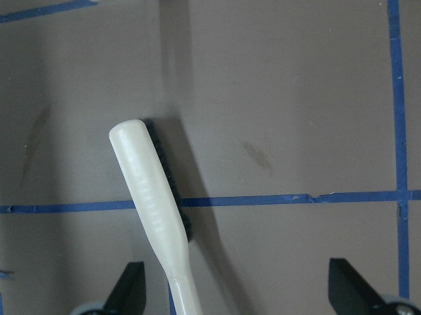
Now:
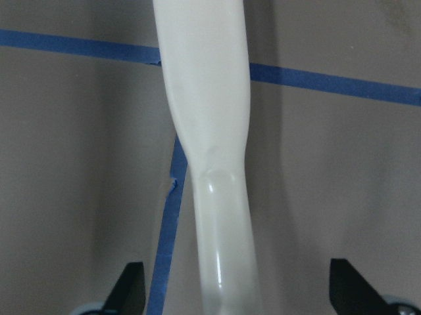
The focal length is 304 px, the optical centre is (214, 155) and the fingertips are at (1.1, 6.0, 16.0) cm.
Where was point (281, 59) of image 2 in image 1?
[208, 193]
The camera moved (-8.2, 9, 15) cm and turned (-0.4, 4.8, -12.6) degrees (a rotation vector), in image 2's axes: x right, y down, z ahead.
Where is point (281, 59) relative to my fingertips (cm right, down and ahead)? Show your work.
Match in image 1: (208, 193)
Lens distortion: small
Corrected for the turn = (208, 193) rotated by (0.4, -4.8, 12.6) degrees = (175, 186)
Parallax in y = 186 - 59 = 127 px
Pixels from centre = 186 - 155 = 31 px
Depth = (focal length * move down - pixels from centre * move ahead) / parallax = (304 * 9 - 31 * 15) / 127 = (2736 - 465) / 127 = 2271 / 127 = 17.9 cm
Right of the camera = (x - centre x) * depth / focal length = (281 - 214) * 17.9 / 304 = 3.9 cm
Down from the camera = (y - centre y) * depth / focal length = (59 - 155) * 17.9 / 304 = -5.7 cm
Offset = (right, down, depth) - fingertips = (3.9, -5.7, 17.9) - (1.1, 6.0, 16.0) = (2.8, -11.7, 1.9) cm
Is that point where the fingertips would close? no
